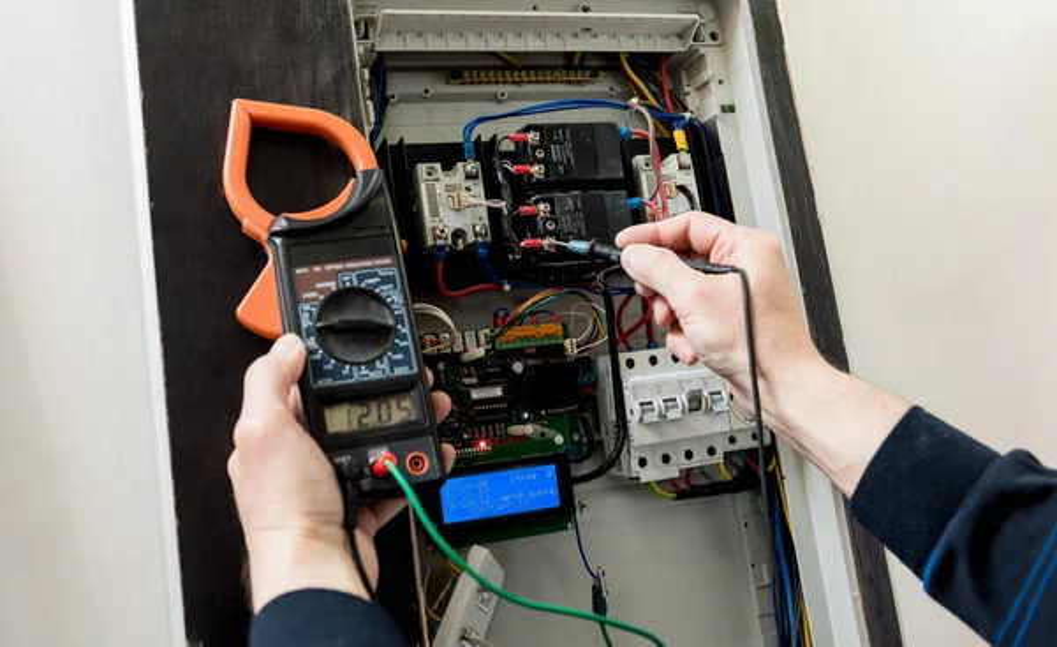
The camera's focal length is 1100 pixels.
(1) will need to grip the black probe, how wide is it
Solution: about 1 cm
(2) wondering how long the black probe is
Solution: about 11 cm
